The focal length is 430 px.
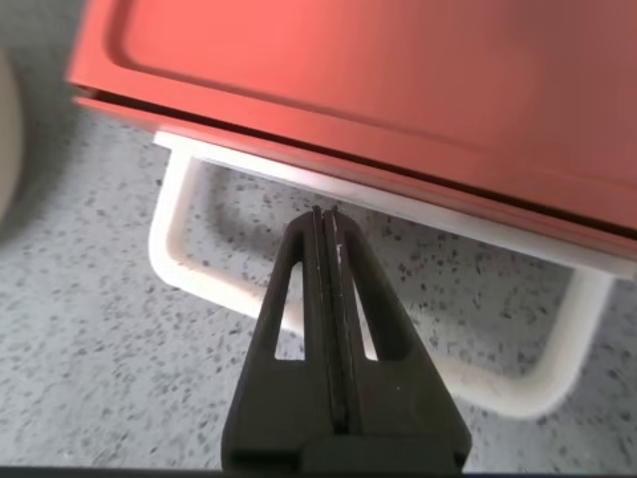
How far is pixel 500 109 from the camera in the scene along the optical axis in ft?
0.340

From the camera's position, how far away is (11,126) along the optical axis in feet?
0.621

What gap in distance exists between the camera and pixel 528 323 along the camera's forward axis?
172mm

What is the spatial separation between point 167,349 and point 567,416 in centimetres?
17.3

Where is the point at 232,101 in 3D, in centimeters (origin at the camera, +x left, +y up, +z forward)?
(2.3, 3.7, 11.6)

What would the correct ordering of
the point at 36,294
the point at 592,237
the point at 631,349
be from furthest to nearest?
1. the point at 36,294
2. the point at 631,349
3. the point at 592,237

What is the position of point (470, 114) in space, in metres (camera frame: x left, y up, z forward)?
(-0.036, 0.029, 0.105)

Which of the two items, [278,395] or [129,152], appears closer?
[278,395]

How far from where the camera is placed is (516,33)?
10.4 centimetres

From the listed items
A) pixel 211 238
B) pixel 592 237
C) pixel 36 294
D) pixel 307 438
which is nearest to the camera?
pixel 307 438

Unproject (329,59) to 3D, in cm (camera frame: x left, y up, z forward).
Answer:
(-0.3, 4.7, 11.4)

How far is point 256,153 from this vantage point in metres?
0.124

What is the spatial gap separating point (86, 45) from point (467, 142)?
114mm

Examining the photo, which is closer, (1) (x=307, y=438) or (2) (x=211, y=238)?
(1) (x=307, y=438)

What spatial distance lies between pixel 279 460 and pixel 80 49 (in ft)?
0.427

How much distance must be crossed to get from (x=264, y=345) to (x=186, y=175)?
0.326 ft

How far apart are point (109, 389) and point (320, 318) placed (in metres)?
0.180

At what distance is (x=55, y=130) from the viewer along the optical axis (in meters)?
0.227

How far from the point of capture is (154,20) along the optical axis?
5.00 inches

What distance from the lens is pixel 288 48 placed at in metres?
0.117

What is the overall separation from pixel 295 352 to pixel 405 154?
11.5 cm

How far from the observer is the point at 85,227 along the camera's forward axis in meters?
0.220

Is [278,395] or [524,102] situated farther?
[524,102]
